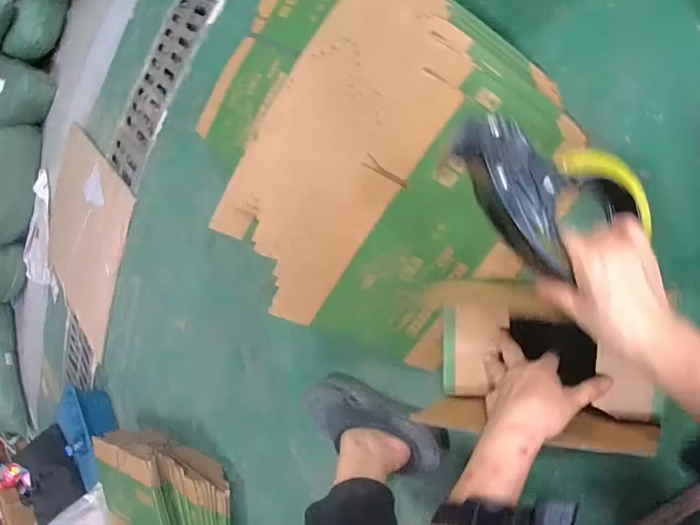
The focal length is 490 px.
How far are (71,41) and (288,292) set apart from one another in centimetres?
238.7

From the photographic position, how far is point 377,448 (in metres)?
0.680

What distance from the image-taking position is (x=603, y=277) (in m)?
0.306

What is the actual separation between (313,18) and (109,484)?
3.919 feet

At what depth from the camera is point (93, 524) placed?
113.8 centimetres

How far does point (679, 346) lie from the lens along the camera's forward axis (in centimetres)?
27.0

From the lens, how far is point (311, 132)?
59.2 centimetres

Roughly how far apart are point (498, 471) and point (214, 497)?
0.871 m

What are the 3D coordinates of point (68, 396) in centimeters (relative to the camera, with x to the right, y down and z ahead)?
(-100.7, 41.3, 147.1)

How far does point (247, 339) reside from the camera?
0.994 m

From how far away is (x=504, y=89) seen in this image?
53.7 centimetres

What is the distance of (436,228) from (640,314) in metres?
0.334

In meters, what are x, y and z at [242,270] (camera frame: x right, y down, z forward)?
(-0.223, 0.012, 1.002)

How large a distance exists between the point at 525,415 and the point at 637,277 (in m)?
0.132

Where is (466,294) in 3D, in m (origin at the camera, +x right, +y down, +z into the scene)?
(0.119, 0.032, 0.496)

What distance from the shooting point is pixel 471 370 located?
1.605ft

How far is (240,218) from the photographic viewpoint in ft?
2.231

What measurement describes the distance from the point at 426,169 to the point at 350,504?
426mm
